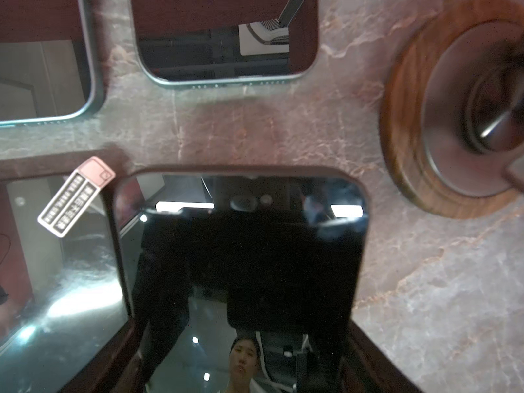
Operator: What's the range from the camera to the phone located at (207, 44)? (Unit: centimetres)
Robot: 8.3 cm
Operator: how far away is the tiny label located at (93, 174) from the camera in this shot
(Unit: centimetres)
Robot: 7.9 cm
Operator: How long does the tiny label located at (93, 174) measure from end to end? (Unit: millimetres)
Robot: 31 mm
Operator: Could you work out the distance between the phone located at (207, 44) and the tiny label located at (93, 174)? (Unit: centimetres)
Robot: 6.1 cm
